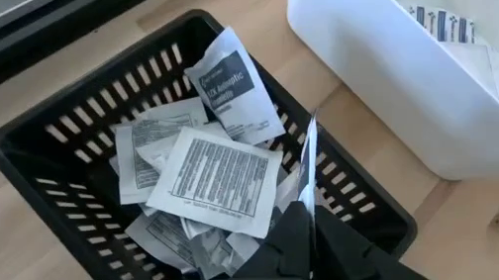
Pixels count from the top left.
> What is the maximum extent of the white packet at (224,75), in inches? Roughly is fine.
2
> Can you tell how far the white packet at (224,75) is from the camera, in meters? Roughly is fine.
0.16
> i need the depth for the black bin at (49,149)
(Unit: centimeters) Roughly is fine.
15
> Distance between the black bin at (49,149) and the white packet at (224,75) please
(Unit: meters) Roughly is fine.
0.09
